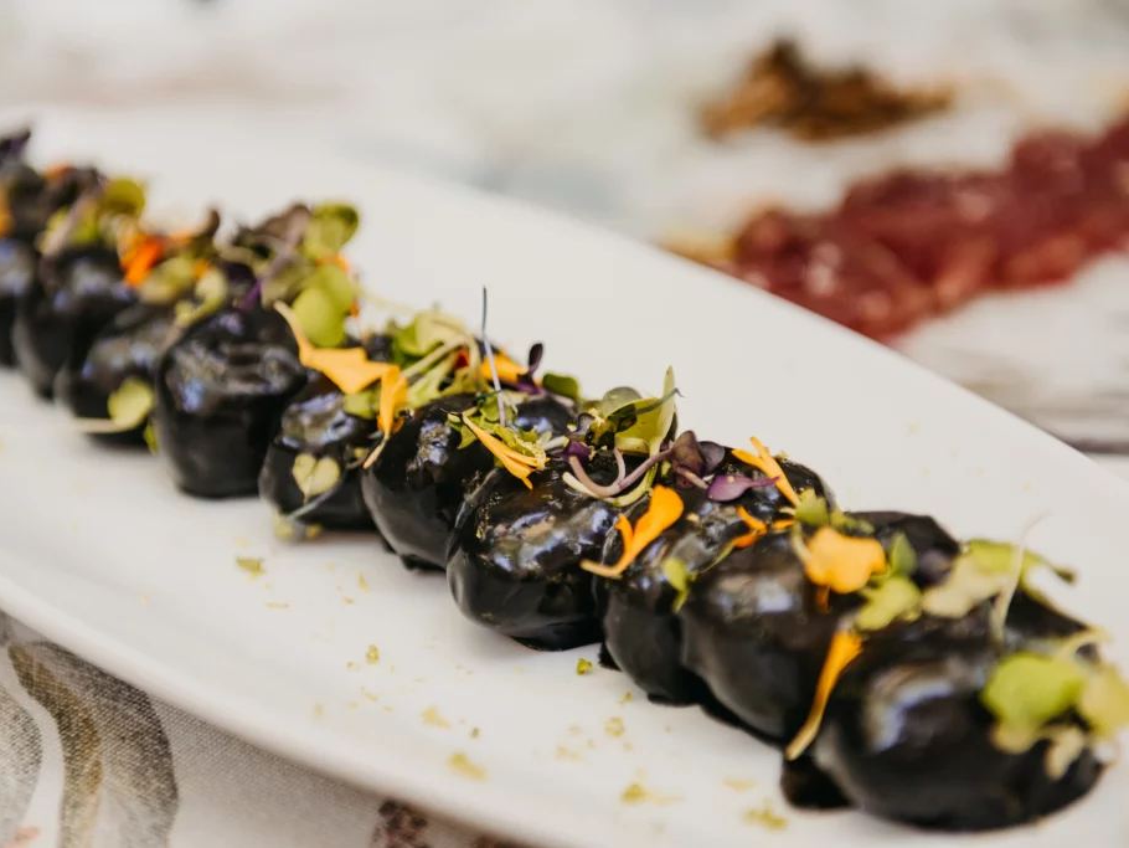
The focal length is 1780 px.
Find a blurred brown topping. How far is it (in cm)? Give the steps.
Location: (815, 101)
Endpoints: (704, 108), (950, 101)
Size in pixels = sqrt((950 - 704)^2 + (108 - 101)^2) = 246 px
Actual size ≈ 8.4 cm
Depth = focal length * actual size / size in pixels = 1780 * 8.4 / 246 = 60.8 cm
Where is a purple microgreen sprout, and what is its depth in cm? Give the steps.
Location: (491, 355)
Endpoints: (481, 286), (503, 426)
Size in pixels = sqrt((503 - 481)^2 + (426 - 286)^2) = 142 px
Actual size ≈ 2.5 cm
Depth = focal length * actual size / size in pixels = 1780 * 2.5 / 142 = 31.3 cm
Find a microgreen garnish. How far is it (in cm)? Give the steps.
Location: (984, 577)
Endpoints: (922, 599), (1044, 559)
Size in pixels = sqrt((1044 - 922)^2 + (599 - 559)^2) = 128 px
Actual size ≈ 1.8 cm
Depth = focal length * actual size / size in pixels = 1780 * 1.8 / 128 = 25.0 cm
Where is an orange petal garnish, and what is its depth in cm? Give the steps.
Location: (824, 688)
Endpoints: (792, 759), (850, 631)
Size in pixels = sqrt((850 - 792)^2 + (759 - 631)^2) = 141 px
Actual size ≈ 2.0 cm
Depth = focal length * actual size / size in pixels = 1780 * 2.0 / 141 = 25.2 cm
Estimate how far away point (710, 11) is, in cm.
66.1
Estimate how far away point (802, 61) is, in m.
0.630
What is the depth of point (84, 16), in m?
0.685
